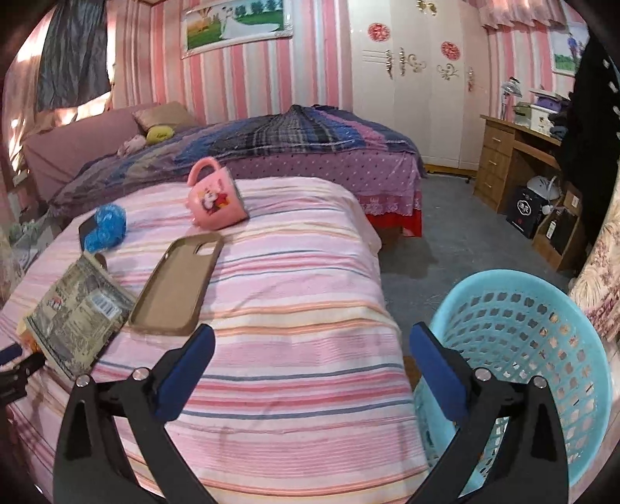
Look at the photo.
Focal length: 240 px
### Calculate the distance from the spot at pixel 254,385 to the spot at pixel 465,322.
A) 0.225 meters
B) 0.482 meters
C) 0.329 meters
A)

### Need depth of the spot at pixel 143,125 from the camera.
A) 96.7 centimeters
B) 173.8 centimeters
B)

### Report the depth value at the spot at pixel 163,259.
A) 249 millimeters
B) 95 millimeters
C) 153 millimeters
A)

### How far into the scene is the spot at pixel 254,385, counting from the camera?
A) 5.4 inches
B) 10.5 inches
A)

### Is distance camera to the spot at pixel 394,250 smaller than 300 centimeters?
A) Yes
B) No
A)

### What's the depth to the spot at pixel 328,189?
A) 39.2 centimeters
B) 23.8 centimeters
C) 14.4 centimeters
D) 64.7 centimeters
A)

